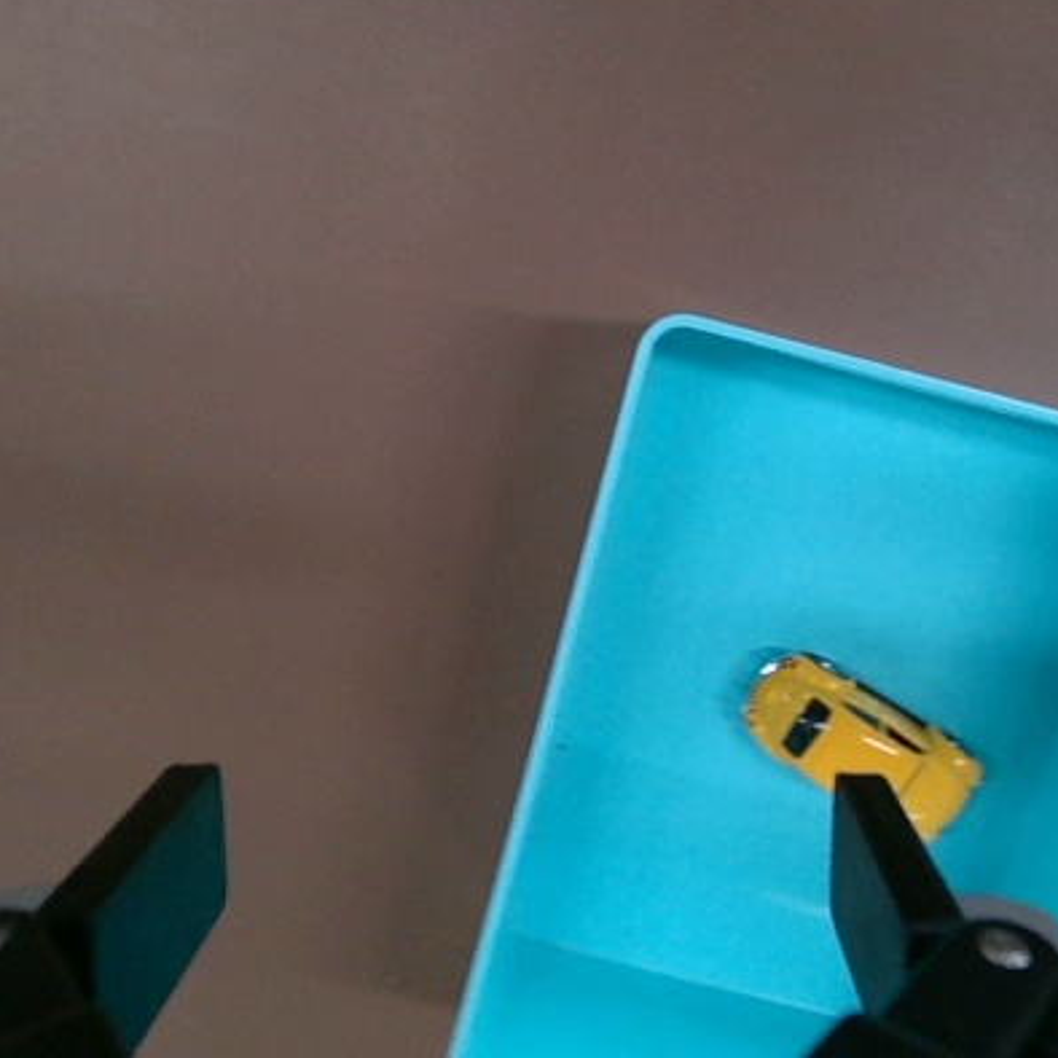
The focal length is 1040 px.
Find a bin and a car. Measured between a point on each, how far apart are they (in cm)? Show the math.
Bin: pixel (624, 653), depth ≈ 47.1 cm
Car: pixel (866, 739), depth ≈ 44.1 cm
Offset in the image plane ≈ 10.7 cm
Depth offset = 47.1 - 44.1 = 3.0 cm
Total distance = √(offset in the image plane² + depth offset²) = √(10.7² + 3.0²) = 11.1 cm
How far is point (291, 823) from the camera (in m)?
0.488
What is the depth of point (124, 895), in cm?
11.9
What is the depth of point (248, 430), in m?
0.458
